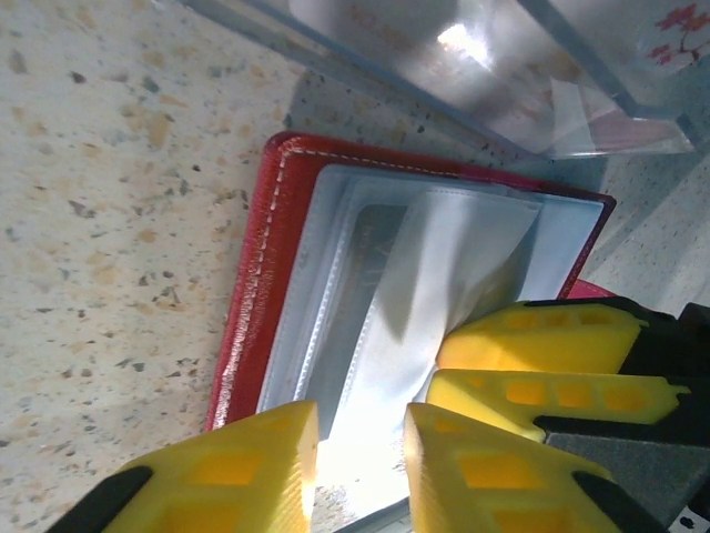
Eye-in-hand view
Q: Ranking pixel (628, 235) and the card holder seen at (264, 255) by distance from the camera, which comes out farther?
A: Pixel (628, 235).
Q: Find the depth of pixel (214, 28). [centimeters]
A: 7.1 centimeters.
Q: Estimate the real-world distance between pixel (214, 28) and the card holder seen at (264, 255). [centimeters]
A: 4.2 centimeters.
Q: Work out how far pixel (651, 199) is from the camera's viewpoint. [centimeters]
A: 21.9 centimeters.
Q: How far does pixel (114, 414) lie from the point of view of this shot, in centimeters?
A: 9.6 centimeters.
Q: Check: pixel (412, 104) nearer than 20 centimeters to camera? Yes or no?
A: Yes.
